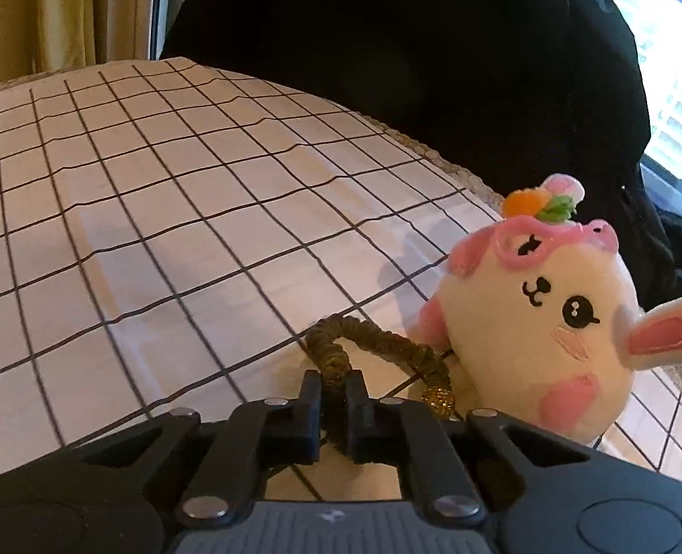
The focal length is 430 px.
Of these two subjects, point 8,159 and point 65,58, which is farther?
point 65,58

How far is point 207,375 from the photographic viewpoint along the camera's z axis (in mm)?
168

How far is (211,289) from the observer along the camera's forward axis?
0.201 metres

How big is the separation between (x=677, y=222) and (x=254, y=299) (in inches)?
27.29

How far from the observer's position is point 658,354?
11.8 cm

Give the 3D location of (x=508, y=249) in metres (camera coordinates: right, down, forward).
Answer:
(0.065, -0.011, 0.158)

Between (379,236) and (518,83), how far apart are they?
307mm

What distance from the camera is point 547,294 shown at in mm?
142

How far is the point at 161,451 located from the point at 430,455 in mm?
51

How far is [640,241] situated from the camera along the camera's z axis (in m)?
0.454

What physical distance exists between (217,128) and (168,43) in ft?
1.157

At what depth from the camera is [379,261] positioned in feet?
0.791

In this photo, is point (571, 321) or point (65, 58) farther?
point (65, 58)

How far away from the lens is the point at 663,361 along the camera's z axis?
0.385ft

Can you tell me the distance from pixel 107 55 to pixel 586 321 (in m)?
1.534

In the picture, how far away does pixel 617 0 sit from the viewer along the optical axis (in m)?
1.490

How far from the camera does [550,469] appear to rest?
6.2 cm

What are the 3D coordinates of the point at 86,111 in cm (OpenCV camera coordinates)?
(-21.2, -13.8, 29.3)

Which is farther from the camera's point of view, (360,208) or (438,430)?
(360,208)

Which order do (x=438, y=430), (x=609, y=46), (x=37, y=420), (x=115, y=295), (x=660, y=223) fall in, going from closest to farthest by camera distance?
1. (x=438, y=430)
2. (x=37, y=420)
3. (x=115, y=295)
4. (x=609, y=46)
5. (x=660, y=223)

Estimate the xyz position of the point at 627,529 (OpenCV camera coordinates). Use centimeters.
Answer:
(4.1, 3.5, 4.2)

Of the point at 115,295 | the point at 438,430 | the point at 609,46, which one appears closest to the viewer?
the point at 438,430

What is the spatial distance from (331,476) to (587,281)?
120 millimetres
